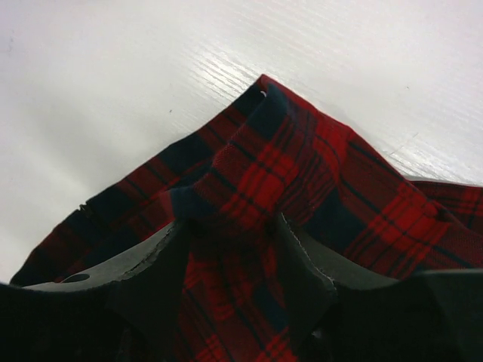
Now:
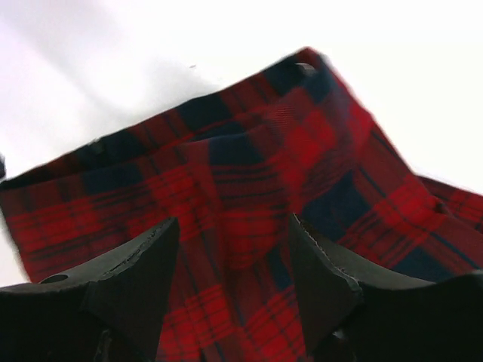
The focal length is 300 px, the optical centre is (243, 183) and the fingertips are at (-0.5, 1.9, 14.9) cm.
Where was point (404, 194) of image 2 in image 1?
[400, 206]
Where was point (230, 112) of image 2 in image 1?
[211, 149]
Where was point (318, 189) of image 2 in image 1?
[298, 218]
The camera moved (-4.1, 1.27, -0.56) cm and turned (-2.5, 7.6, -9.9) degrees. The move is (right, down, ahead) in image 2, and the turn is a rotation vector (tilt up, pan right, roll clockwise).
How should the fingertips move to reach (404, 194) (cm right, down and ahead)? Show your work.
Same point in image 1: (400, 206)
Lens distortion: small
With the camera's turn undone = (400, 206) rotated by (2.5, -7.6, 9.9) degrees = (347, 214)
Disparity in x = 347 - 404 = -57 px
Pixels from centre = 347 - 243 = 104 px
Depth = (focal length * move right - pixels from centre * move ahead) / disparity = (300 * (-4.1) - 104 * (-0.56)) / (-57) = (-1230 - (-58.24)) / (-57) = -1171.76 / (-57) = 20.6 cm
Right of the camera: about 11.3 cm
Down from the camera: about 0.8 cm
From the fingertips = (right, down, depth) - fingertips = (11.3, 0.8, 20.6) - (-0.5, 1.9, 14.9) = (11.8, -1.1, 5.7) cm
If I closed now, would that point be between the fingertips? no
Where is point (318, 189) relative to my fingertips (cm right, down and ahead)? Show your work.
Same point in image 1: (298, 218)
Lens distortion: small
With the camera's turn undone = (298, 218) rotated by (2.5, -7.6, 9.9) degrees = (252, 210)
Disparity in x = 252 - 318 = -66 px
Pixels from centre = 252 - 243 = 9 px
Depth = (focal length * move right - pixels from centre * move ahead) / disparity = (300 * (-4.1) - 9 * (-0.56)) / (-66) = (-1230 - (-5.04)) / (-66) = -1224.96 / (-66) = 18.6 cm
Right of the camera = (x - centre x) * depth / focal length = (318 - 243) * 18.6 / 300 = 4.7 cm
Down from the camera = (y - centre y) * depth / focal length = (189 - 183) * 18.6 / 300 = 0.4 cm
From the fingertips = (right, down, depth) - fingertips = (4.7, 0.4, 18.6) - (-0.5, 1.9, 14.9) = (5.2, -1.5, 3.7) cm
If I closed now, would that point be between the fingertips? no
